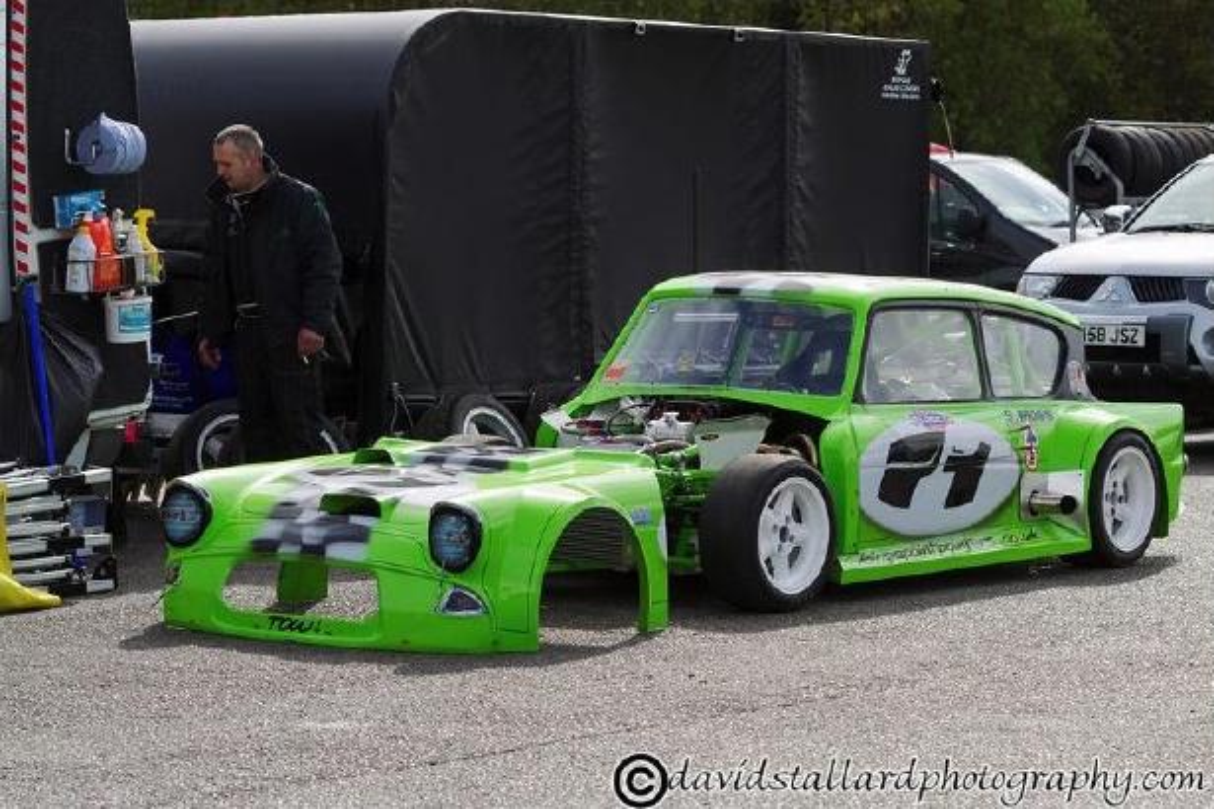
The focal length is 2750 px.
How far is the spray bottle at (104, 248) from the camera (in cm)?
1203.1
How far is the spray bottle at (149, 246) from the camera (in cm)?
1235.2
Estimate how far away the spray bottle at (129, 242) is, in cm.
1223.4
